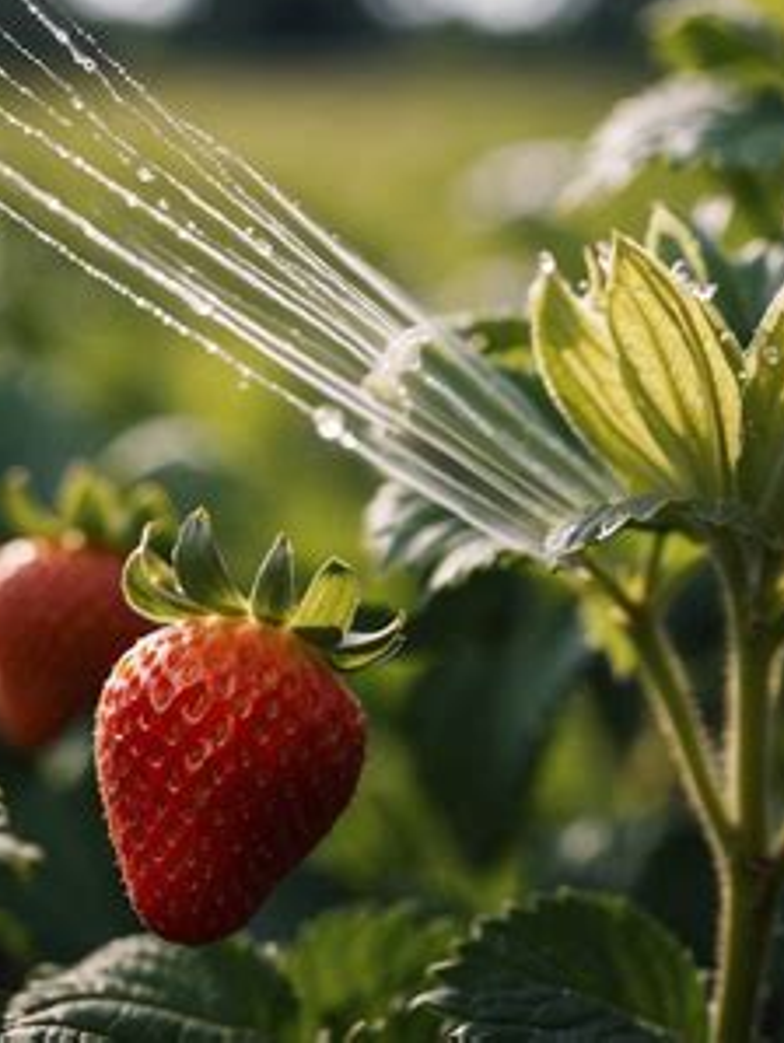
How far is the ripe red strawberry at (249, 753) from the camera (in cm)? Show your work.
Opposite edges: (285, 537), (162, 939)
Real size ≈ 5.0 cm
Apparent size = √((285 - 162)² + (939 - 537)²) = 420 px
Focal length ≈ 4570 px
Distance = focal length × real size / apparent size = 4570 × 5.0 / 420 = 54.4 cm
